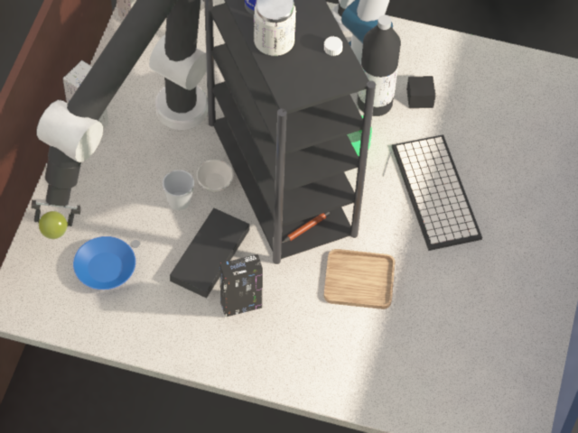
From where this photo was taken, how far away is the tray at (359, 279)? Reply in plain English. From where the picture was taken, the tray at (359, 279) is about 3.54 m away.
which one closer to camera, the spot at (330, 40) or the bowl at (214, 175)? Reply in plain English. Between the spot at (330, 40) and the bowl at (214, 175), the one closer to the camera is the spot at (330, 40).
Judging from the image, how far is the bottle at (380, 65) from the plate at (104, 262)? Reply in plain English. Straight-line distance, the bottle at (380, 65) to the plate at (104, 262): 0.78 m.
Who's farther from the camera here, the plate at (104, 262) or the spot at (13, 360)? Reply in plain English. Of the two, the plate at (104, 262) and the spot at (13, 360), the farther is the spot at (13, 360).
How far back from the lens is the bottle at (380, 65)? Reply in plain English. From the viewpoint of this photo, the bottle at (380, 65) is 3.62 m away.
